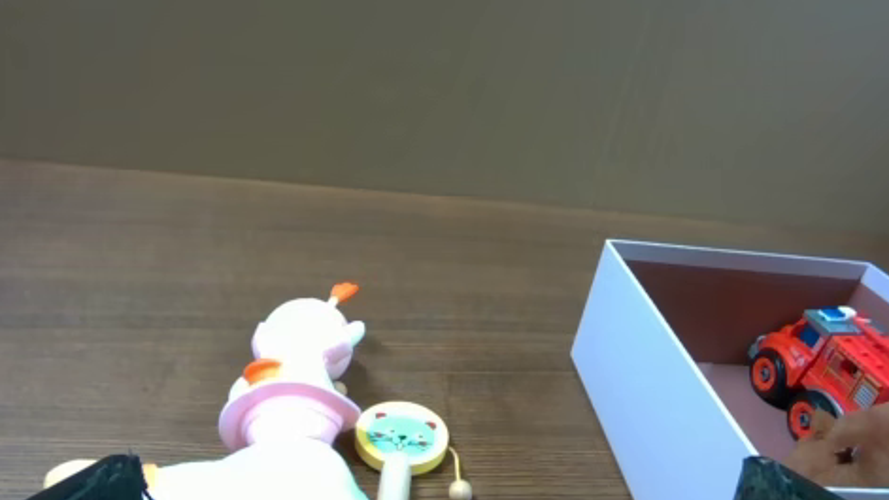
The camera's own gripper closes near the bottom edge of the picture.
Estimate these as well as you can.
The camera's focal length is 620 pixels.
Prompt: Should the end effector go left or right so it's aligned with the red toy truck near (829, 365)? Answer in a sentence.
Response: Relative to my fingers, the red toy truck near (829, 365) is on my right.

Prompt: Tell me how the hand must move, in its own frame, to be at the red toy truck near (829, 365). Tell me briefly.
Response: You'd move 9.1 inches right, 5.4 inches down and 9.0 inches forward.

